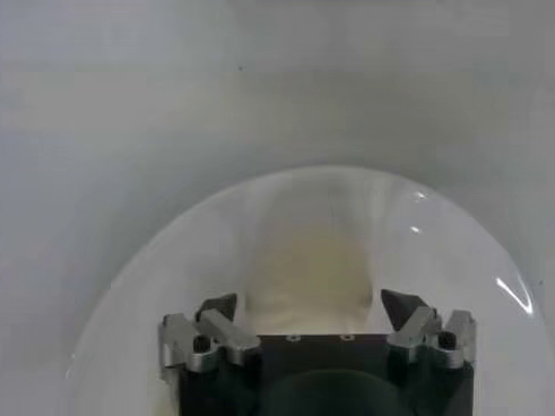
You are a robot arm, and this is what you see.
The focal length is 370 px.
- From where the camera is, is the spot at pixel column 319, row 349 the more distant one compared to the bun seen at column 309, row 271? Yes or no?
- no
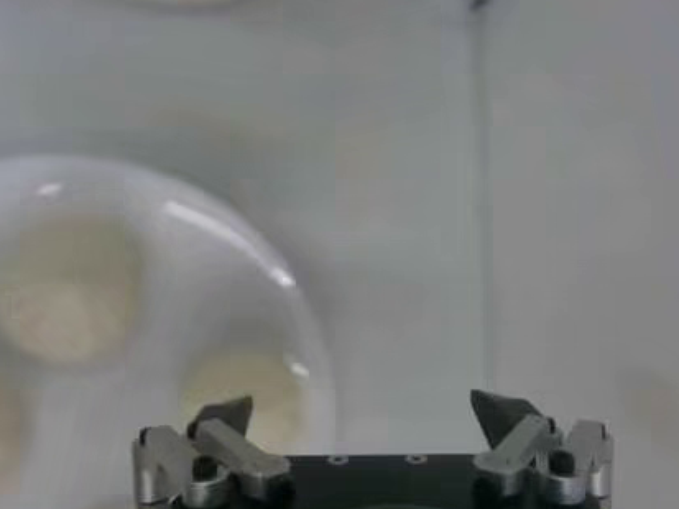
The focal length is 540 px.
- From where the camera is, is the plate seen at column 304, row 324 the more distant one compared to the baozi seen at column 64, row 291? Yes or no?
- yes
